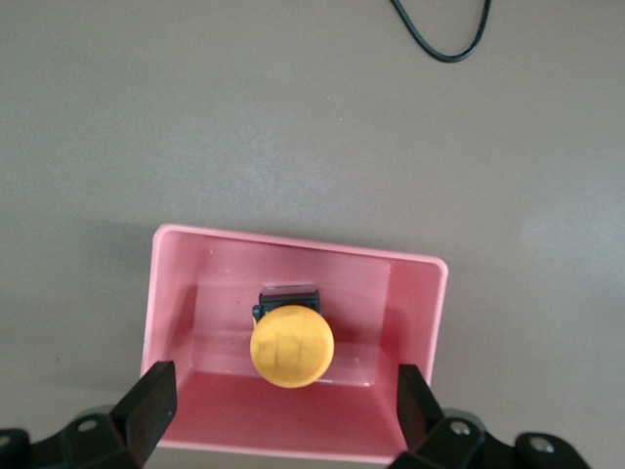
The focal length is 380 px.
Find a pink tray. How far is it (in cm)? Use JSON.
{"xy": [381, 295], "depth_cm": 25.7}
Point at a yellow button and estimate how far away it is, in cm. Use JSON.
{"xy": [291, 346], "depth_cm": 17.2}
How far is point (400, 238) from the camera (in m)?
0.259
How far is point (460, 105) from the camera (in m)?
0.257
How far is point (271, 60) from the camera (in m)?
0.245
